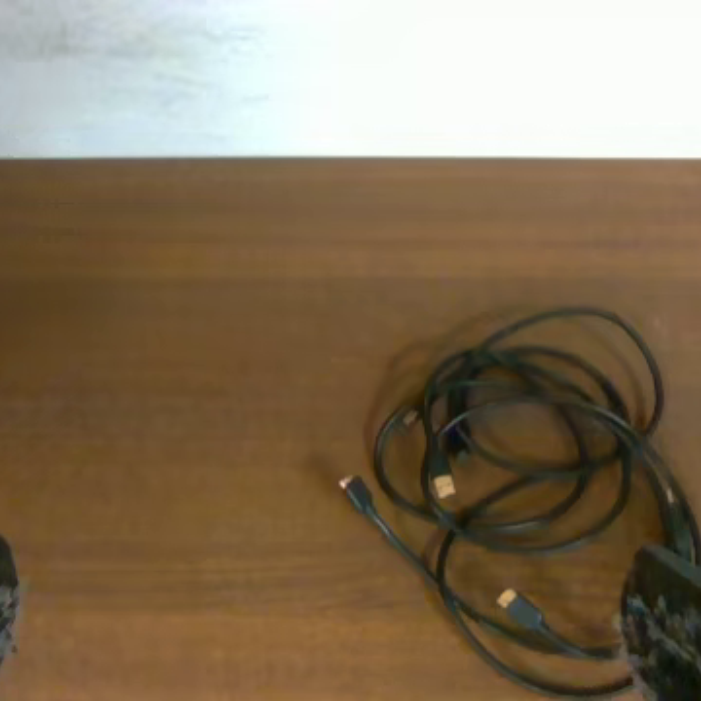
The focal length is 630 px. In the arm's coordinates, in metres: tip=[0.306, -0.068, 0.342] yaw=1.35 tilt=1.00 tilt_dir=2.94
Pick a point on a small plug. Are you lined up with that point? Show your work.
Small plug: pixel (355, 487)
Going straight down, the gripper lands at: (338, 693)
Offset right in the picture ≈ 0.011 m
Offset up in the picture ≈ 0.133 m
Picture right, in the arm's axes = (cos(yaw), sin(yaw)) = (cos(1.35), sin(1.35)) = (0.219, 0.976)
Picture up, in the arm's axes = (-sin(yaw), cos(yaw)) = (-0.976, 0.219)
Move = offset right * picture right + offset up * picture up = 0.011 * (0.219, 0.976) + 0.133 * (-0.976, 0.219) = (-0.127, 0.040) m
Goal = tip + move = (0.306, -0.068) + (-0.127, 0.040) = (0.179, -0.028) m
Length of the move = sqrt((-0.127)^2 + 0.040^2) = 0.133 m
Lined up (within 0.02 m)? 0.133 >= 0.02, so no
